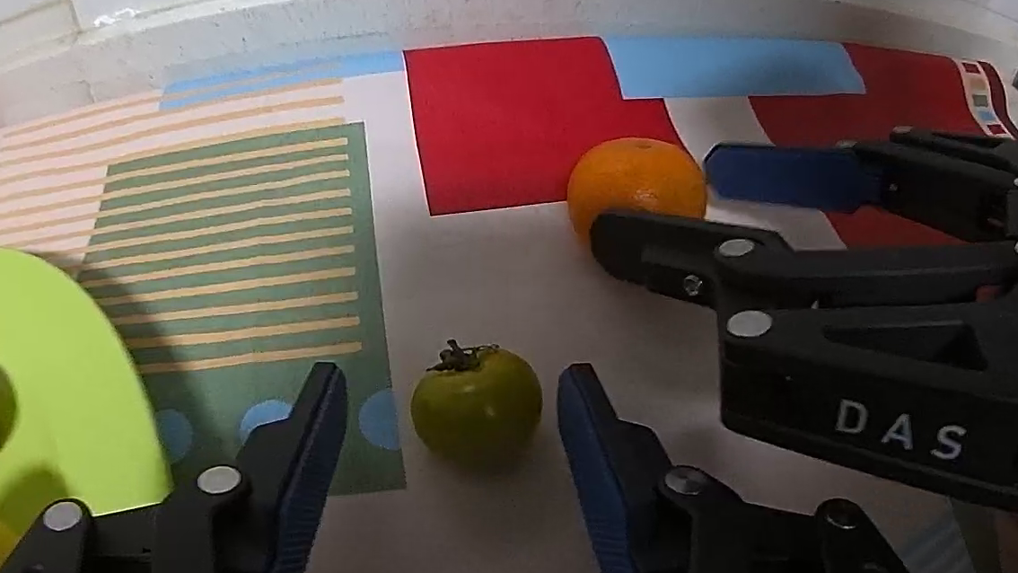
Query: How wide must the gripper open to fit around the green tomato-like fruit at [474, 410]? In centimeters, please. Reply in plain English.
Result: Looks like 2.8 centimetres.
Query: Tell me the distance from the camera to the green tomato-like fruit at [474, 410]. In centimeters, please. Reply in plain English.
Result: The green tomato-like fruit at [474, 410] sits about 11.3 centimetres away.
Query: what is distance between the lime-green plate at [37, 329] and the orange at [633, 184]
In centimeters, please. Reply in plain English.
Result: roughly 17.9 centimetres
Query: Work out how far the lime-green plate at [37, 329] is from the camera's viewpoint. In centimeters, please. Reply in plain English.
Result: Around 12.8 centimetres.
